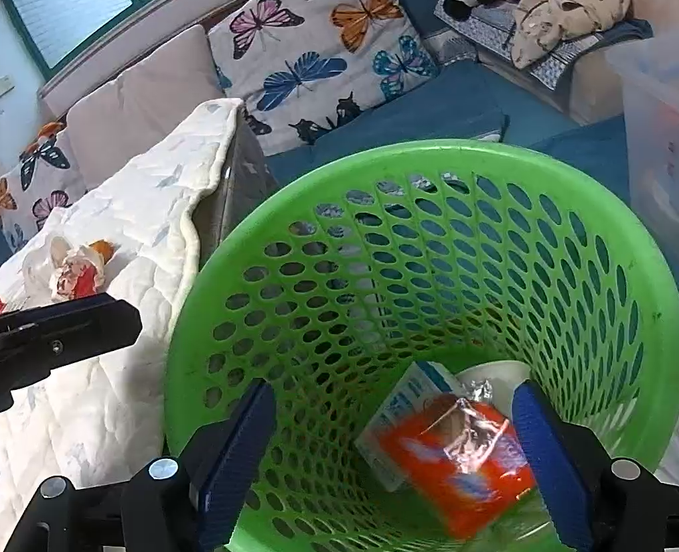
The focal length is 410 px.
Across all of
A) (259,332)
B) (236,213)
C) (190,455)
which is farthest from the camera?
(236,213)

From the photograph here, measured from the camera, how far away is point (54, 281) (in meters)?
0.30

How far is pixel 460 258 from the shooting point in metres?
0.32

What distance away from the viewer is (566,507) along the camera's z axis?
6.6cm

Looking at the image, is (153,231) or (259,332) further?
(153,231)

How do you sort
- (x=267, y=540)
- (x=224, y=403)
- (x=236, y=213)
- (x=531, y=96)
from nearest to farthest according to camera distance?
(x=267, y=540), (x=224, y=403), (x=236, y=213), (x=531, y=96)

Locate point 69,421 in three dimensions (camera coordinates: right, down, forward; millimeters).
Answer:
(-203, 104, 244)

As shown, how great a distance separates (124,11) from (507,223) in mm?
2241

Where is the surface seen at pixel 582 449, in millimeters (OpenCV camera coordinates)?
(52, 39, 73)

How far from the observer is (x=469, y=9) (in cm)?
93.9

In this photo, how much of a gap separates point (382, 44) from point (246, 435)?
3.822ft

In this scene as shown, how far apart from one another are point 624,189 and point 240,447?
2.245ft

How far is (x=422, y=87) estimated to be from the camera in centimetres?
106.8

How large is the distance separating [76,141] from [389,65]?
3.444ft

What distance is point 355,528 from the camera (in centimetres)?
22.0

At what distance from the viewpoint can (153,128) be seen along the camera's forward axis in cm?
110.0

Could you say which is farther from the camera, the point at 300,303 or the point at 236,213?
the point at 236,213

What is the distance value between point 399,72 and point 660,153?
84.5 cm

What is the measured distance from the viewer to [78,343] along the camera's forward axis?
13.5 cm

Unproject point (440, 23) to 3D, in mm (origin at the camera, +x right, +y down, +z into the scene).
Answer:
(289, -788, 1084)

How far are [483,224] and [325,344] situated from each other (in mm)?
160

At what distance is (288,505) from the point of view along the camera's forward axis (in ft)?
0.66

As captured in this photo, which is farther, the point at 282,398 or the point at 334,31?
the point at 334,31
